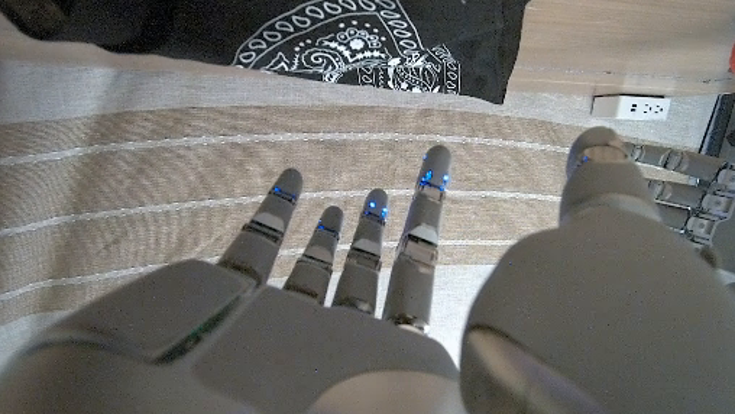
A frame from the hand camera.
what depth is the point at (26,175) at Looking through the camera, the point at (26,175) is about 61.2 centimeters away.
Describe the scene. A grey robotic hand with small blue lights near its fingertips reaches over a tan and white striped cloth. A black fabric with a white paisley pattern lies beyond it, near a wooden surface. Part of another robotic hand and a white power outlet are visible on the right.
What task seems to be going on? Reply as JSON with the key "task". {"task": "possibly reaching toward or handling a patterned cloth"}
Hey, which is nearer the camera, the bandana near (360,19) or the point at (42,125)? Of the bandana near (360,19) and the point at (42,125), the camera is closer to the bandana near (360,19).
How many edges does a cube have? A cube has 12 edges.
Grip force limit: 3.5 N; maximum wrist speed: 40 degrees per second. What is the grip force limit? 3.5 N
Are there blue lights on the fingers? Yes, near the fingertips.
